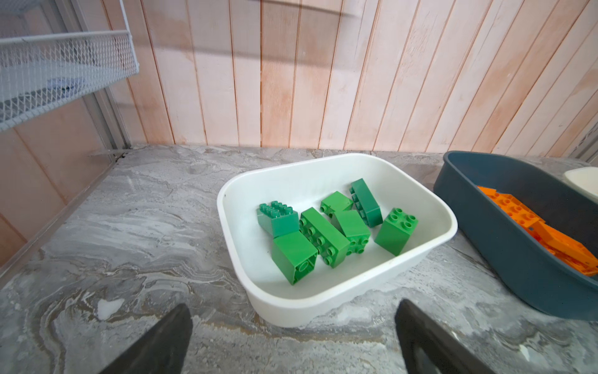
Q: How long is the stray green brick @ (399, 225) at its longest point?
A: 4.7 cm
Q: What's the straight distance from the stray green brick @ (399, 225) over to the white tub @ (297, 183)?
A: 13.6 cm
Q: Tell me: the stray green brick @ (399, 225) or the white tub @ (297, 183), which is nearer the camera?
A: The stray green brick
